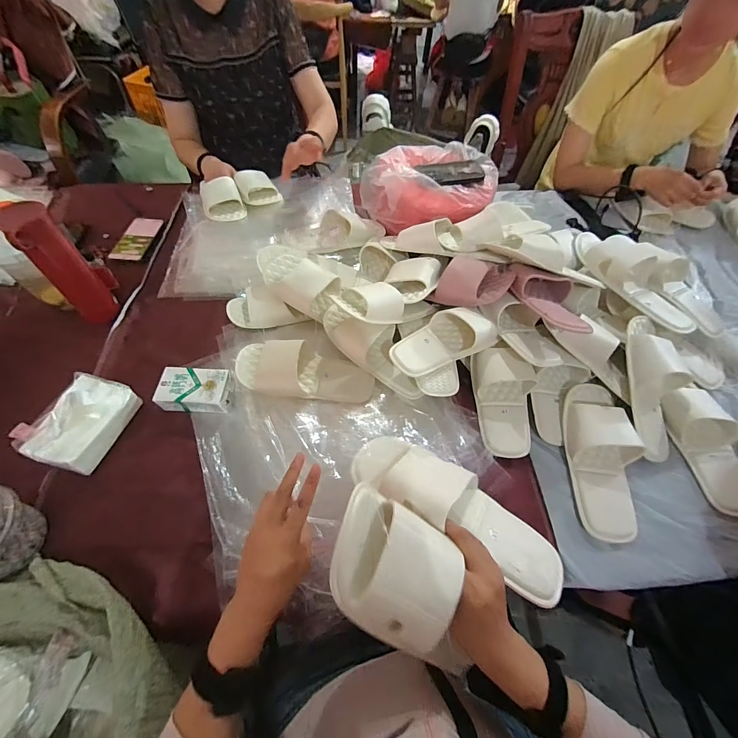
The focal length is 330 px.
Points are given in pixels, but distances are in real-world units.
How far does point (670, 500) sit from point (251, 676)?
62.0 cm

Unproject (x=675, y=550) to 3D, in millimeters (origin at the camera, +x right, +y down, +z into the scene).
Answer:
(442, 263, 479)

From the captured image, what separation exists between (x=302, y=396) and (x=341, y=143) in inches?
83.01

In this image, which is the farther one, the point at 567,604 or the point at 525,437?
the point at 567,604

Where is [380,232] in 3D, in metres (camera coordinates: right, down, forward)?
(0.027, -0.321, 0.778)

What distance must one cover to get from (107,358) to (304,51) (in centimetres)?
90.0

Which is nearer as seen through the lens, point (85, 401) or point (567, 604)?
point (85, 401)

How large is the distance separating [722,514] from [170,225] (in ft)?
3.88

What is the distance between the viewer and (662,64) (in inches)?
30.06

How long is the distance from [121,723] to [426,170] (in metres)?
1.01

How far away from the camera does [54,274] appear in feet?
1.78

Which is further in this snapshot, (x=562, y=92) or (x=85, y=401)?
(x=562, y=92)

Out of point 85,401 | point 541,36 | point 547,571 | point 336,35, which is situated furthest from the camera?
point 336,35

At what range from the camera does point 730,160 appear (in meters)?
1.12

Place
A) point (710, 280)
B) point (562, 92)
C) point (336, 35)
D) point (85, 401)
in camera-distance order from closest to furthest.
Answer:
point (85, 401), point (710, 280), point (562, 92), point (336, 35)

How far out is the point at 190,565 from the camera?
438 mm

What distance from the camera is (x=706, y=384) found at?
1.973 ft

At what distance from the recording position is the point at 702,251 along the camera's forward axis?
0.80 meters

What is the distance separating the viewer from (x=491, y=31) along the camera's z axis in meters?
1.61

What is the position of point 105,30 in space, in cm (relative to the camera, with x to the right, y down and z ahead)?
(-142.6, -183.4, 179.6)

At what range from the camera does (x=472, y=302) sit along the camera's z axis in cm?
58.8

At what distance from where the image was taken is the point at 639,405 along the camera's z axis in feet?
1.77

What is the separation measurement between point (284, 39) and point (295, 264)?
0.66 m
